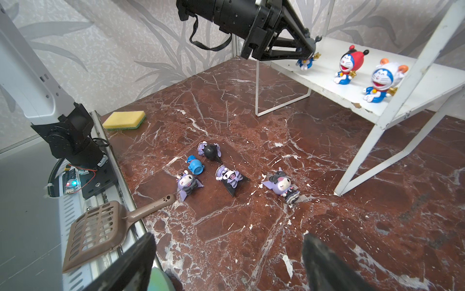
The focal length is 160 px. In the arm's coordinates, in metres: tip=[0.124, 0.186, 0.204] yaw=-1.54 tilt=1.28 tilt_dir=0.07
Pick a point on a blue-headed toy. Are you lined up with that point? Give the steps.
Blue-headed toy: pixel (388, 75)
Where the gripper would land if it went straight down: below the image
Gap right in the image ≈ 0.204 m
Gap up in the image ≈ 0.167 m
Image right, in the arm's axes = (cos(yaw), sin(yaw)) = (cos(-1.54), sin(-1.54)) = (0.031, -1.000)
Image up, in the arm's axes = (-sin(yaw), cos(yaw)) = (1.000, 0.031)
Move = gap right · image right + gap up · image up = 0.204 · (0.031, -1.000) + 0.167 · (1.000, 0.031) = (0.173, -0.199) m
Target = tip + move = (0.124, 0.186) + (0.173, -0.199) = (0.297, -0.013) m
Distance to move = √(0.173² + (-0.199)²) = 0.264 m
Lined up (within 0.02 m)? 0.264 ≥ 0.02, so no
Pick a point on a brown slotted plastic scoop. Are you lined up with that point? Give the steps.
Brown slotted plastic scoop: pixel (99, 229)
Where the gripper would land if it went straight down: below the image
Gap right in the image ≈ -0.246 m
Gap up in the image ≈ 0.084 m
Image right, in the arm's axes = (cos(yaw), sin(yaw)) = (cos(-1.54), sin(-1.54)) = (0.031, -1.000)
Image up, in the arm's axes = (-sin(yaw), cos(yaw)) = (1.000, 0.031)
Move = gap right · image right + gap up · image up = -0.246 · (0.031, -1.000) + 0.084 · (1.000, 0.031) = (0.076, 0.249) m
Target = tip + move = (0.124, 0.186) + (0.076, 0.249) = (0.200, 0.435) m
Distance to move = √(0.076² + 0.249²) = 0.260 m
Lined up (within 0.02 m)? 0.260 ≥ 0.02, so no
